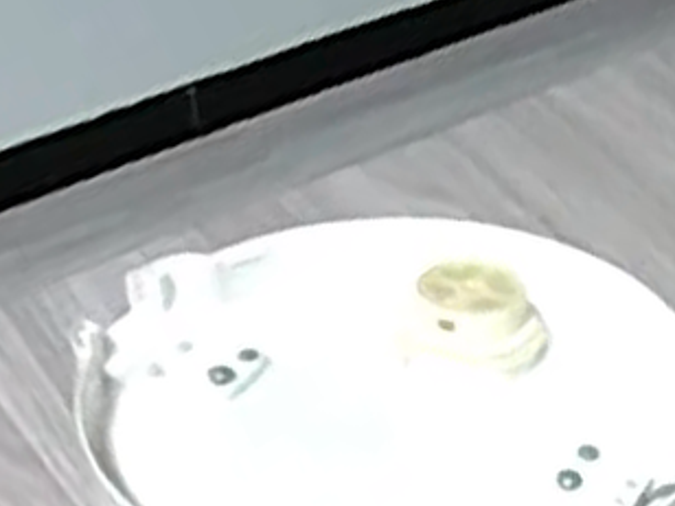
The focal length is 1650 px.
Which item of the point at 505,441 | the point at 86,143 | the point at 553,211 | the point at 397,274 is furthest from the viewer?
the point at 86,143

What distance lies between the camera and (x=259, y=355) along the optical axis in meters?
0.583

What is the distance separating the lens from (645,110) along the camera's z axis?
0.748 m

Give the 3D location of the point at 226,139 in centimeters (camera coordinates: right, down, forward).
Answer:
(-13.6, -14.1, 208.1)

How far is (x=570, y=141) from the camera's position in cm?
73.7

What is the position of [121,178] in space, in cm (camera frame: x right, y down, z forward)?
(-25.8, -8.9, 203.5)

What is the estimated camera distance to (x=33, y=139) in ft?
6.381

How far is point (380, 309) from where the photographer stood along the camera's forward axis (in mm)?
586

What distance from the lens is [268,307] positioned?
60.5 cm

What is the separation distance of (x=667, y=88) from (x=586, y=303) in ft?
0.699

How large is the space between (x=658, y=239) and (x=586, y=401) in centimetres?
16.2

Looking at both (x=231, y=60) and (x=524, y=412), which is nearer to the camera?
(x=524, y=412)

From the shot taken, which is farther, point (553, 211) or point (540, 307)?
point (553, 211)

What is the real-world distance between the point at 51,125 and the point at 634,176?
1329 millimetres

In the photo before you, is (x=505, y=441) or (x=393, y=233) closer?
(x=505, y=441)

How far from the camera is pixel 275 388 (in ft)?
1.898

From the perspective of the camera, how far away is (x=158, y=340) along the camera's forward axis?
1.946 feet

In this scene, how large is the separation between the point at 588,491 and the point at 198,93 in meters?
1.608

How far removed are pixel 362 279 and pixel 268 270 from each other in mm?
38

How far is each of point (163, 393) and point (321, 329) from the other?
60 mm

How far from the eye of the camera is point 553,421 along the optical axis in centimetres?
54.2

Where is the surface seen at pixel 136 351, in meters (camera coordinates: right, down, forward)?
(-0.070, 0.035, 0.593)

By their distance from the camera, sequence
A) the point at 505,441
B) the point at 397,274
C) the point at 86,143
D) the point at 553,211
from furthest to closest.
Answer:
the point at 86,143, the point at 553,211, the point at 397,274, the point at 505,441
